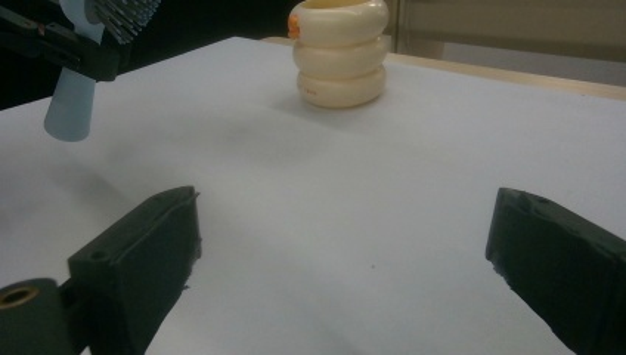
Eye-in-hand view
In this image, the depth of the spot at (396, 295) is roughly 17.5 centimeters.
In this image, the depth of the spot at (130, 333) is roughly 6.0 centimeters.
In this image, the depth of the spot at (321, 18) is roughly 30.4 centimeters.
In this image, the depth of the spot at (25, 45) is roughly 19.5 centimeters.
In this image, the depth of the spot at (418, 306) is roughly 16.9 centimeters.
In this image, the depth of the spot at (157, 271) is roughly 6.8 centimeters.
